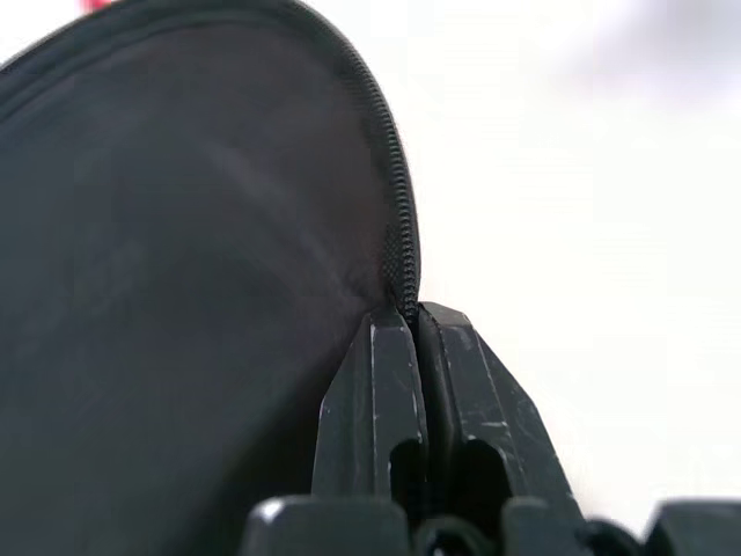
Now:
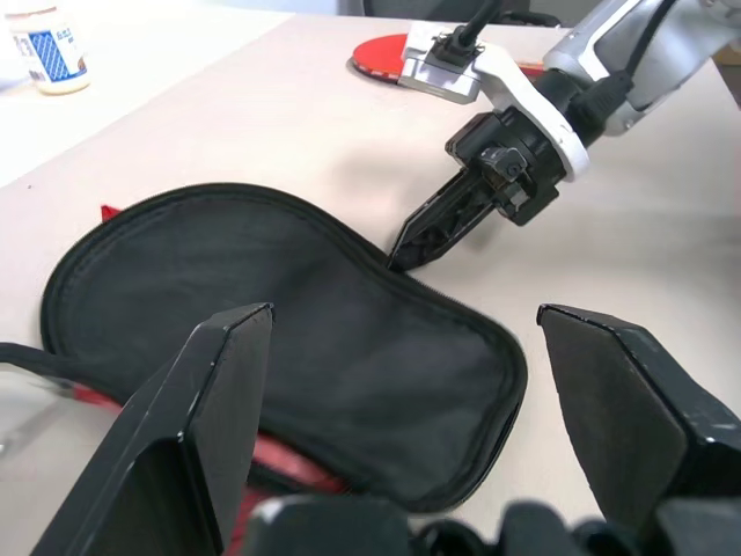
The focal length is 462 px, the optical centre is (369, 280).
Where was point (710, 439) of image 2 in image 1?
on the gripper
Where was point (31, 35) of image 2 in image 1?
out of view
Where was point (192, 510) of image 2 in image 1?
on the gripper
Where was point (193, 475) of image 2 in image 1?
on the gripper
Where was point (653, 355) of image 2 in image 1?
on the gripper
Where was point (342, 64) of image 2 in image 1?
out of view
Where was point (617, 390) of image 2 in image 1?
on the gripper
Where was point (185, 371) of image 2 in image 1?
on the gripper
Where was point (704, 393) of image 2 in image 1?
on the gripper
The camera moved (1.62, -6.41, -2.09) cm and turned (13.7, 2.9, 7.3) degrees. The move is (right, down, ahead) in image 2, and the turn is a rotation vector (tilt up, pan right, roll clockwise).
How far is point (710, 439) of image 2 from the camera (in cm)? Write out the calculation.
In image 1: it moves with the camera, so can't triangulate
Estimated depth ≈ 5.8 cm
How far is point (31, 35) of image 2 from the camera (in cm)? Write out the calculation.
In image 1: out of view, so can't triangulate
Estimated depth ≈ 55.7 cm
